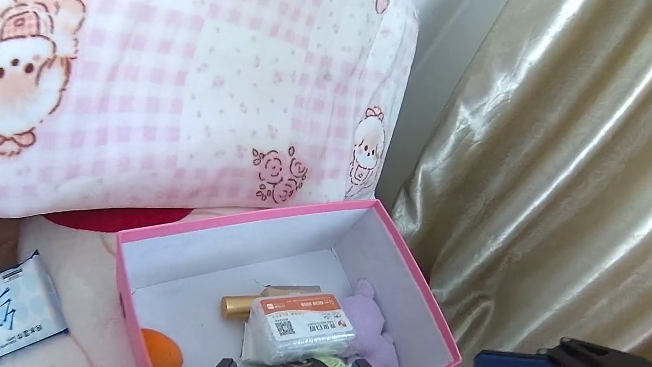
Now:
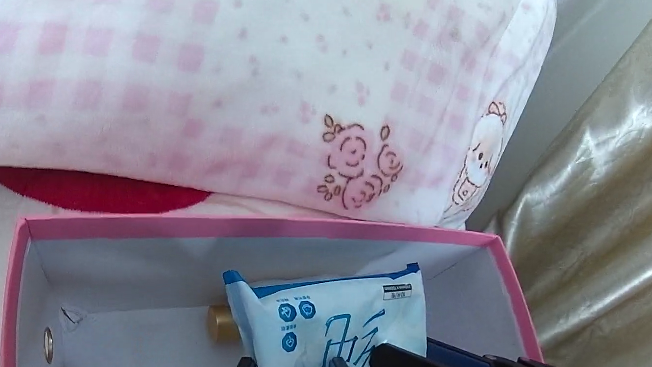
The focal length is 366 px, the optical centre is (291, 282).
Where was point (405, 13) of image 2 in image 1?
[291, 73]
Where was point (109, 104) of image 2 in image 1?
[135, 167]
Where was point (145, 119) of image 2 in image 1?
[154, 172]
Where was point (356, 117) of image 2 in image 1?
[272, 146]
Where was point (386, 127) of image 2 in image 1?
[291, 147]
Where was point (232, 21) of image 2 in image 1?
[192, 109]
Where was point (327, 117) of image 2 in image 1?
[254, 150]
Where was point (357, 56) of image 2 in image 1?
[265, 109]
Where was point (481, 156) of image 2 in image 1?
[367, 148]
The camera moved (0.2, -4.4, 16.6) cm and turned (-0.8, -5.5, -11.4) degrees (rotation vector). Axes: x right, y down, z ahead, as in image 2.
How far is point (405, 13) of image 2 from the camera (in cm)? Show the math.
Same point in image 1: (291, 73)
Lens distortion: too large to triangulate
Depth by eye ≈ 20.2 cm
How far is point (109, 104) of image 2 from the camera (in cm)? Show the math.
Same point in image 1: (135, 167)
Lens distortion: too large to triangulate
Depth by eye ≈ 15.8 cm
